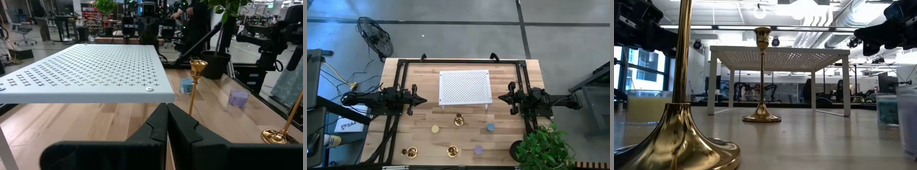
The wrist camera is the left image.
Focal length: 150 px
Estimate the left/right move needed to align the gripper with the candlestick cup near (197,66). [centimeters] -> right by 7.3 cm
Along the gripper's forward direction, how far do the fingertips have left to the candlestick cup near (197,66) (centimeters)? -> 18.1 cm
